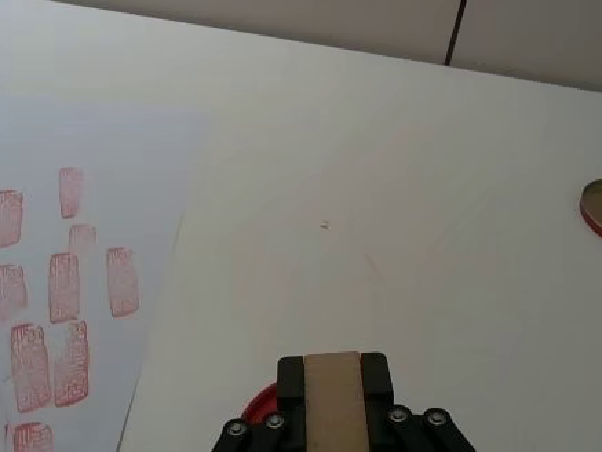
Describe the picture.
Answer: A black gripper holds a tan block over a white table, with a sheet of paper covered in red stamp marks on the left and round red-edged objects partly visible at the bottom and right.
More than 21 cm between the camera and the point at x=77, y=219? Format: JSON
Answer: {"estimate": true}
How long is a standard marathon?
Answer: A standard marathon is about 42.2 kilometres, or 26.2 miles, long.
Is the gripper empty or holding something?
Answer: Holding something
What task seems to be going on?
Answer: A robot gripper seems to be stamping red marks onto a sheet of paper.
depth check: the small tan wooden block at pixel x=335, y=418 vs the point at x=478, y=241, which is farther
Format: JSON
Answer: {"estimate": "point at x=478, y=241"}
